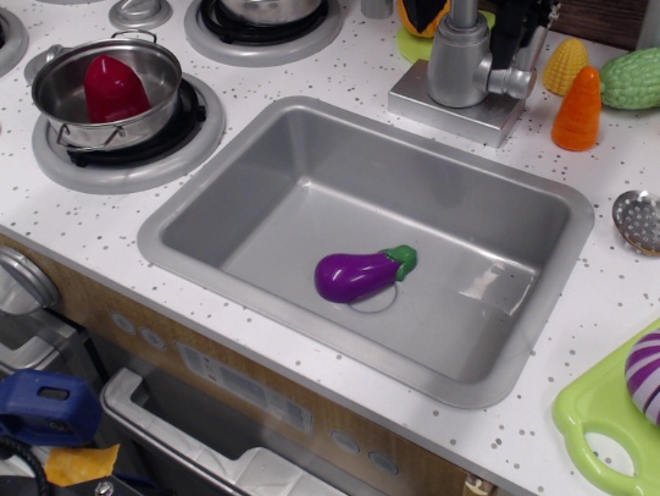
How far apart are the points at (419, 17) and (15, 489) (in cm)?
30.2
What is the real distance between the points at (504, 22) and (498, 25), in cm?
0.5
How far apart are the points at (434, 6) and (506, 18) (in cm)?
7.6
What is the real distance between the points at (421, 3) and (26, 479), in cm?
30.0
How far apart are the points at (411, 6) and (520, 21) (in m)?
0.070
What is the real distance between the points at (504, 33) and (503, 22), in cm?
0.7
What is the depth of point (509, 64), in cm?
40.0
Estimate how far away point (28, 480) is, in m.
0.269
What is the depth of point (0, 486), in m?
0.267
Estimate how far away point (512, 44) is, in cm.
38.2
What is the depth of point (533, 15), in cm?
37.0
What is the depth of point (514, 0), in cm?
36.4
